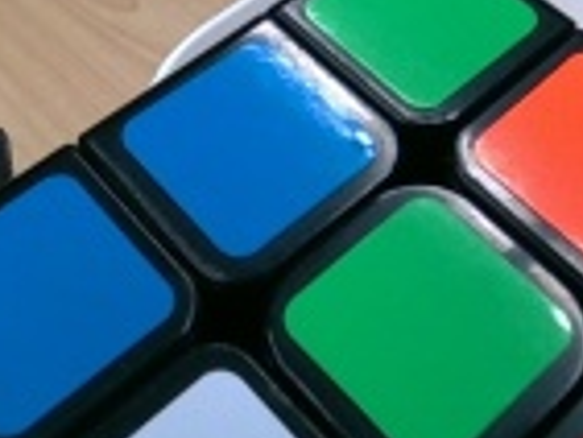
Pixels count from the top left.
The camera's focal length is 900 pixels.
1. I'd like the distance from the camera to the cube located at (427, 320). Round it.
0.07 meters
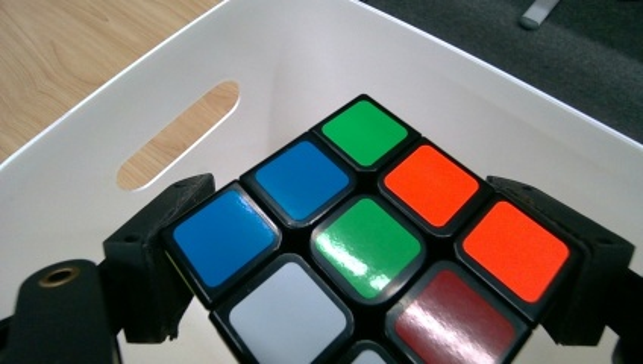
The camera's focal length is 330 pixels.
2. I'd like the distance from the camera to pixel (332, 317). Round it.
0.06 meters
